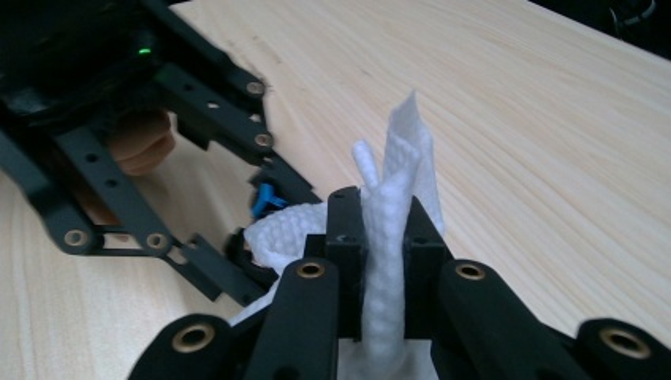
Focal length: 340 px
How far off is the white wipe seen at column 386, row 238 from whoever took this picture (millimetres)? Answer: It's about 85 mm away.
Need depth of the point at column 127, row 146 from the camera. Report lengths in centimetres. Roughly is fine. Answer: Close to 15 cm.
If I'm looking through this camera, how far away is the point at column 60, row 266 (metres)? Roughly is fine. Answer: That's 0.18 m.
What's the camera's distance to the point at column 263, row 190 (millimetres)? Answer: The depth is 131 mm.
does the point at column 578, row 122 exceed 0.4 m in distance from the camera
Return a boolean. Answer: false
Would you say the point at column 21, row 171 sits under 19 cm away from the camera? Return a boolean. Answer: true
